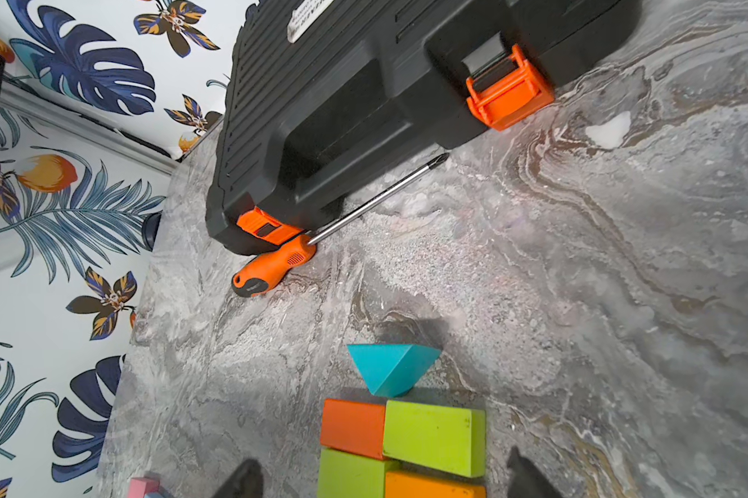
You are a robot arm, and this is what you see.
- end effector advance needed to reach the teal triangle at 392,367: 11.0cm
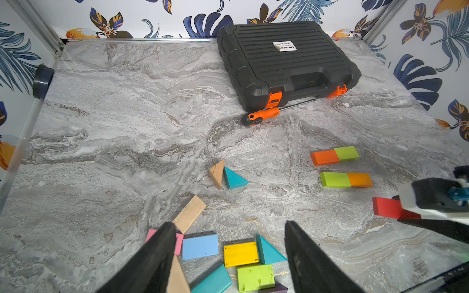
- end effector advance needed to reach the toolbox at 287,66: 41.7cm
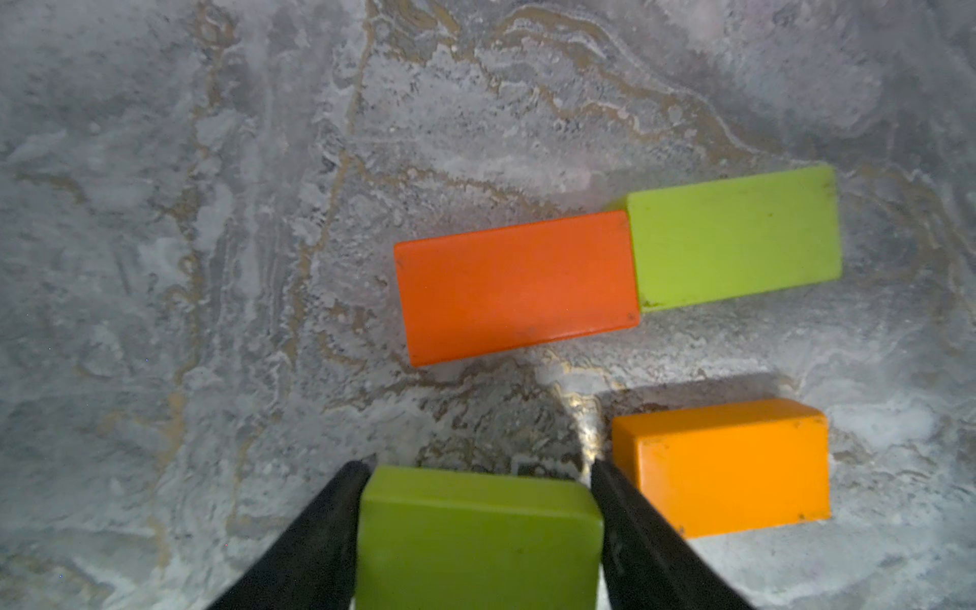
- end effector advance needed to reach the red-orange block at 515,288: 1.3cm
